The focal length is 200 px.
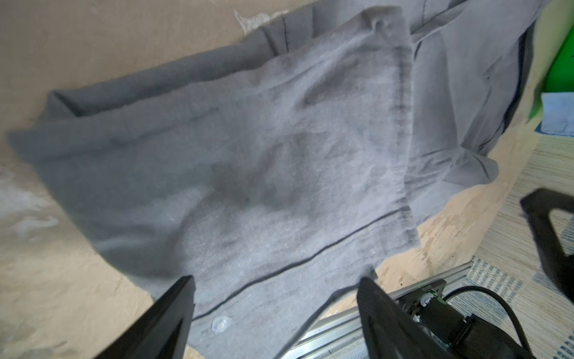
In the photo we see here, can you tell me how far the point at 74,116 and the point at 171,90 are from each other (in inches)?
1.55

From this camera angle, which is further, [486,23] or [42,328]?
[486,23]

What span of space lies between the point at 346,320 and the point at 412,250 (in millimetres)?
147

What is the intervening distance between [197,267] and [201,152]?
0.211 ft

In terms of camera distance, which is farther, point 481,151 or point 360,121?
point 481,151

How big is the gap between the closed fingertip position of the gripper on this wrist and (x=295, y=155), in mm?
62

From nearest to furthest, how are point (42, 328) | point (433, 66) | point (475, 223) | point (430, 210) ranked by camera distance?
point (42, 328)
point (433, 66)
point (430, 210)
point (475, 223)

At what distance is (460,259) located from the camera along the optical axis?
50.5 cm

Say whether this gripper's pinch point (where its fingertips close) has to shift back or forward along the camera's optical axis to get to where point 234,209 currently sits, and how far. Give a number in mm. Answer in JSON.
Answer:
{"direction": "forward", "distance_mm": 23}

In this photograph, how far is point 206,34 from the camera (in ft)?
0.32

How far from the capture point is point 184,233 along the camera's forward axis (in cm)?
11.3

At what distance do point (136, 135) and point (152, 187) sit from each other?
24mm

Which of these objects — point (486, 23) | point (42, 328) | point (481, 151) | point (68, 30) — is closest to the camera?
point (68, 30)

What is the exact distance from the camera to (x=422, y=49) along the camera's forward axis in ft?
0.48

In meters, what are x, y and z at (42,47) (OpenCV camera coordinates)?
(-0.088, -0.045, 0.076)

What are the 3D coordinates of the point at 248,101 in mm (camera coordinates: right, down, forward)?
(-14, -34, 100)

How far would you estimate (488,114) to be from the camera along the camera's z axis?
0.875 ft

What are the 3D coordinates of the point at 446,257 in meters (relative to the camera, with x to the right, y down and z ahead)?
(0.373, 0.171, 0.435)

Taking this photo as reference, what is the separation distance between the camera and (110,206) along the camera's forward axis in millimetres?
95

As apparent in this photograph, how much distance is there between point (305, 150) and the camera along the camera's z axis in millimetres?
103

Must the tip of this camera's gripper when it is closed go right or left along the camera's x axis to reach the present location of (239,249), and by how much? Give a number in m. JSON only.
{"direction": "left", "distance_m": 0.021}

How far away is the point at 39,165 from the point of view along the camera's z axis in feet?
0.26

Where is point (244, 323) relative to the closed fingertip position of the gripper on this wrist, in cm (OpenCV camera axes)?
(-2.2, 5.4, 5.6)

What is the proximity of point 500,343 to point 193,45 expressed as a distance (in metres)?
0.55

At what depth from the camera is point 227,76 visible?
0.317 ft

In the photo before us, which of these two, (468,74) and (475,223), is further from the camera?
(475,223)

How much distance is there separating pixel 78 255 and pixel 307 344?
26.8cm
